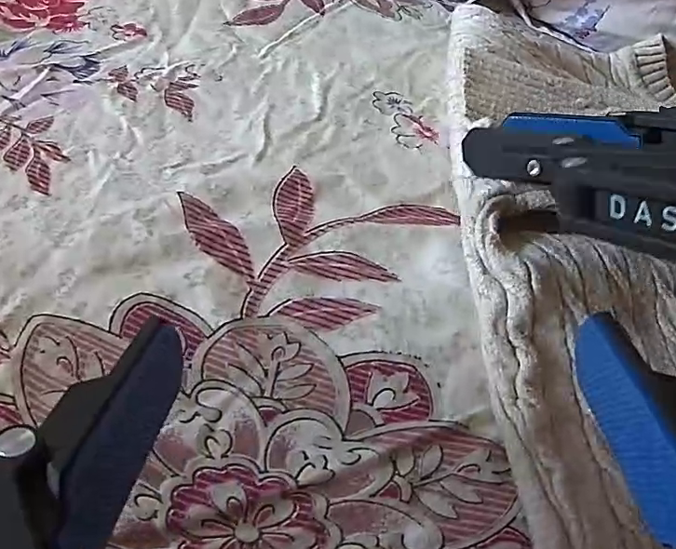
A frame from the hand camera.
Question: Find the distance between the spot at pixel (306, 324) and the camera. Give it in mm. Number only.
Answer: 171

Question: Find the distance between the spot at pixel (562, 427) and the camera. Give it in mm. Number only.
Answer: 152

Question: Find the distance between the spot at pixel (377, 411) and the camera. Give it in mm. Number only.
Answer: 156

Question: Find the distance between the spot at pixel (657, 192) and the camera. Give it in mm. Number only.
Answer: 116

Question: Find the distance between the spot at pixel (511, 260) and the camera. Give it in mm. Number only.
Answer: 177

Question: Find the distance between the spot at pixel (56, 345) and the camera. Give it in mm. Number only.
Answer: 145

